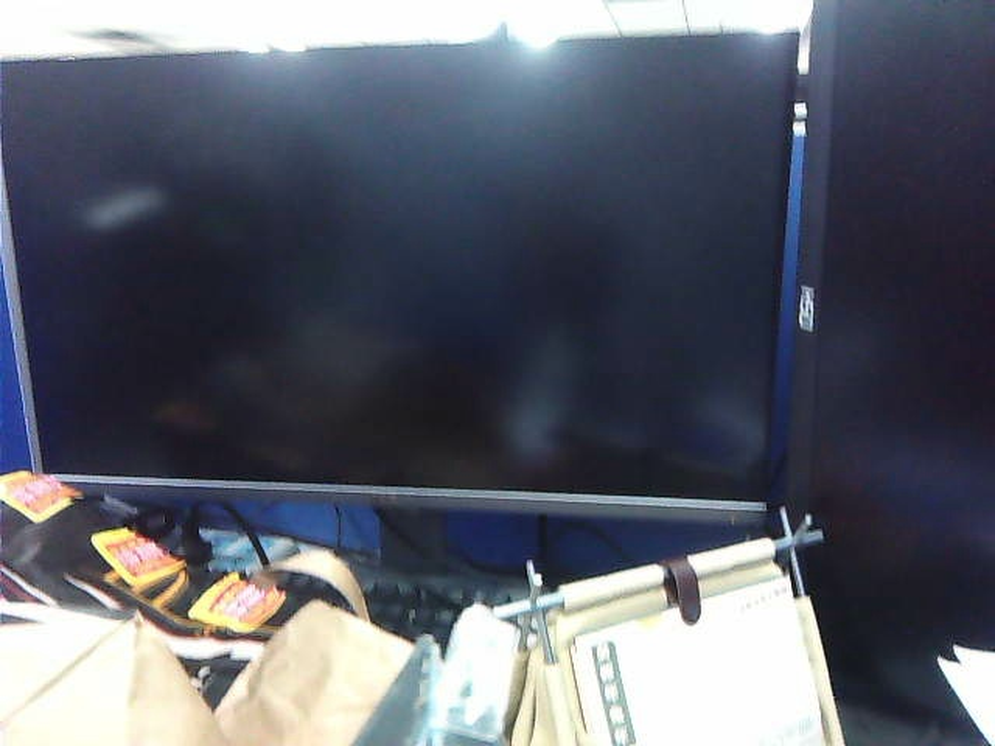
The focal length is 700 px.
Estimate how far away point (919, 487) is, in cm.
46.5
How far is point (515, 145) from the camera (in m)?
0.532
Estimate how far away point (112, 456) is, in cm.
62.0
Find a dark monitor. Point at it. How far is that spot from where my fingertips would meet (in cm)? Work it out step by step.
Where the fingertips would meet: pixel (440, 645), depth ~ 9.6 cm
Dark monitor: pixel (471, 275), depth ~ 55.5 cm
Forward = object depth - fingertip depth = 55.5 - 9.6 = 45.9 cm
Right of the fingertips ~ -1.8 cm
Down from the fingertips ~ -11.2 cm
Straight-line distance = sqrt(forward**2 + right**2 + down**2) = sqrt(45.9**2 + (-1.8)**2 + (-11.2)**2) = 47.3 cm
